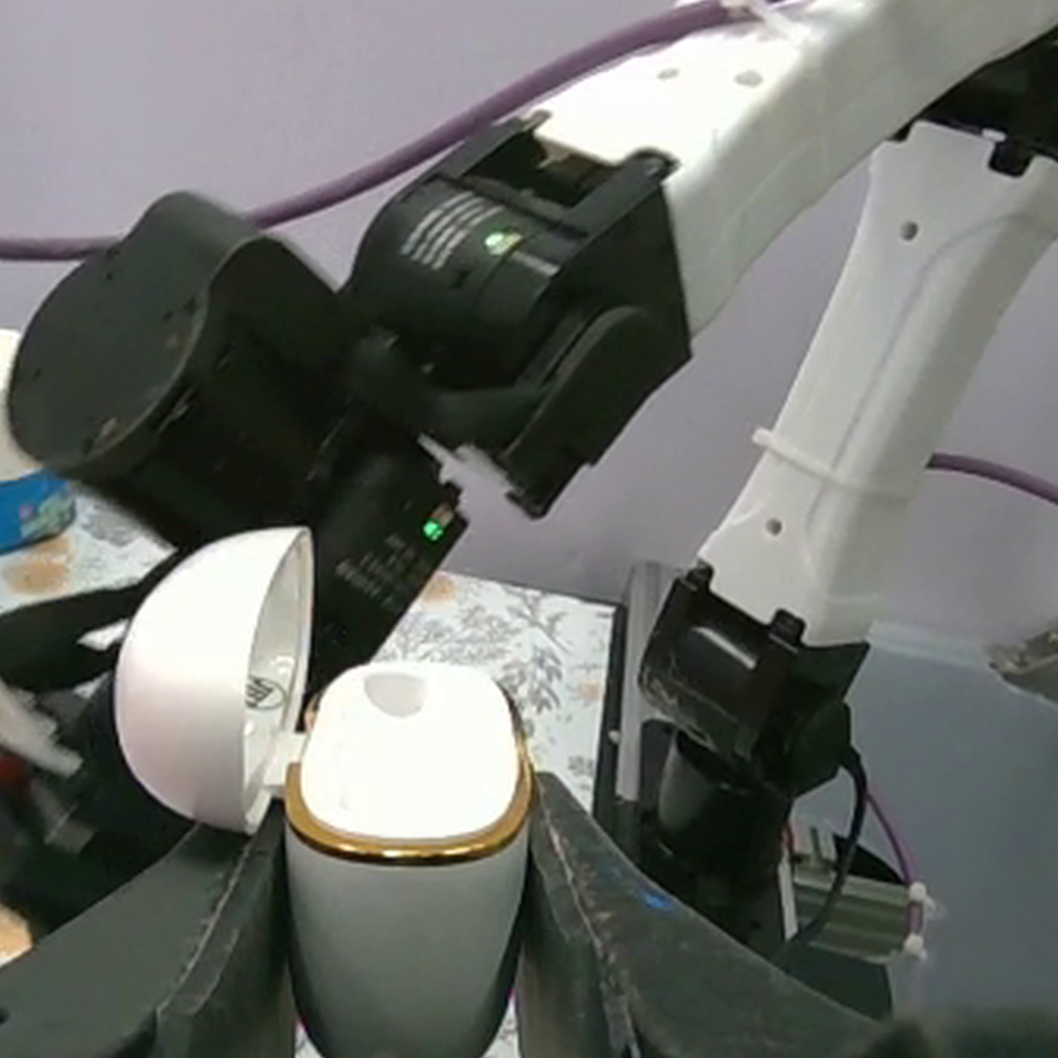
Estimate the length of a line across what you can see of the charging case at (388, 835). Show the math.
Actual size ≈ 5.0 cm
Opposite edges: (200, 554), (505, 1011)
Size in the image = √((505 − 200)² + (1011 − 554)²) = 549 px
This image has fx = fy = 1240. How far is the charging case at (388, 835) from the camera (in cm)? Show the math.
Distance = focal length × actual size ÷ size in the image = 1240 × 5.0 ÷ 549 = 11.3 cm
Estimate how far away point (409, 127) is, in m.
0.726
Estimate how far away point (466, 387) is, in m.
0.308
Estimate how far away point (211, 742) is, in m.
0.104
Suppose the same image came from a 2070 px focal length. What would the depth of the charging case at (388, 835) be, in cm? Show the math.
Distance = focal length × actual size ÷ size in the image = 2070 × 5.0 ÷ 549 = 18.9 cm
